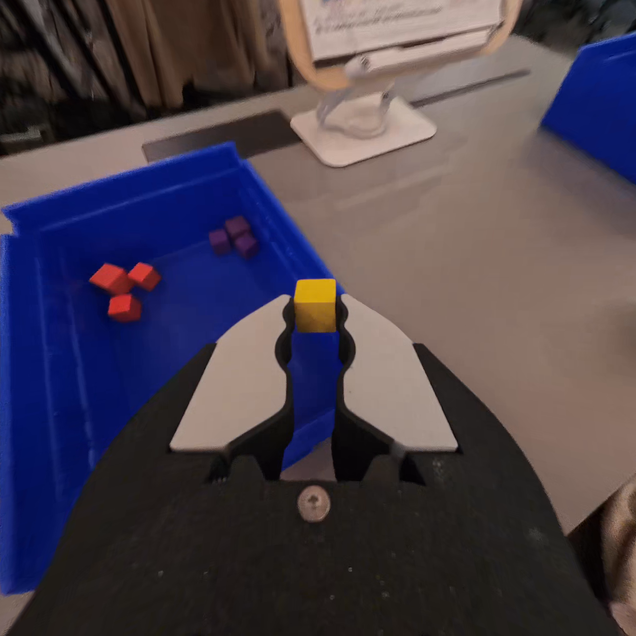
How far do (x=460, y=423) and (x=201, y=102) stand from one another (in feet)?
7.56

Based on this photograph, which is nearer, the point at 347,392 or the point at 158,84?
the point at 347,392

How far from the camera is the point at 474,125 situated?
0.49 metres

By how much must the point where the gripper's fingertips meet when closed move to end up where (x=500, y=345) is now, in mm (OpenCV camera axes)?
(196, 39, 141)

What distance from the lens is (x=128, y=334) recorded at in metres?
0.28

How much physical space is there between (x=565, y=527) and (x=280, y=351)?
0.933 ft

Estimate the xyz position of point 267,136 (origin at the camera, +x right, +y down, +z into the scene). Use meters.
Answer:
(-0.089, -0.316, 0.466)

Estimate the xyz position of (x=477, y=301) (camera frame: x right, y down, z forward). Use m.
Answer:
(0.186, -0.019, 0.311)

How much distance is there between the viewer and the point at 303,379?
0.864ft

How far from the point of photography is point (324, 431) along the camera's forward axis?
0.20m

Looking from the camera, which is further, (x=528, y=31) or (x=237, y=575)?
(x=528, y=31)

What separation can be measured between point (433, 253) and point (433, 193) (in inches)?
4.70

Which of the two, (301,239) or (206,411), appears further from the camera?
(301,239)

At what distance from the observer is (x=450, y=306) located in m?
0.31

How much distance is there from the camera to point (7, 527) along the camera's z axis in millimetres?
128

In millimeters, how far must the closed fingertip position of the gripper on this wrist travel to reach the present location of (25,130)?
2690

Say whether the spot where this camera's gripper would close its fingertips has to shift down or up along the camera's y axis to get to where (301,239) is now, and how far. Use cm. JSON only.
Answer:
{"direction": "up", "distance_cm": 5.5}

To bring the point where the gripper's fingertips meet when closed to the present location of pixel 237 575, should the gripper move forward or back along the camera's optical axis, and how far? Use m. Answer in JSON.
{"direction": "back", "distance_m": 0.102}

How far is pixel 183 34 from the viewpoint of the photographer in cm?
120.6

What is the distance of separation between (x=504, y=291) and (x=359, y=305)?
28.8cm

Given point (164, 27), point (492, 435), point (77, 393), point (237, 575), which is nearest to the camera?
point (237, 575)

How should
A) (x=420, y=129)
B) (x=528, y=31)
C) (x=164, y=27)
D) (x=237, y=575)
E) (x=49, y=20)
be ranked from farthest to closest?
(x=528, y=31)
(x=49, y=20)
(x=164, y=27)
(x=420, y=129)
(x=237, y=575)

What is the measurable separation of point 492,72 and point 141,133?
0.73 metres

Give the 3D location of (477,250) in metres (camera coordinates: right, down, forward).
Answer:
(0.208, -0.087, 0.348)

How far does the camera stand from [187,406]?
71 millimetres

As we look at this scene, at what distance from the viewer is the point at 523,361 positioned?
0.907 feet
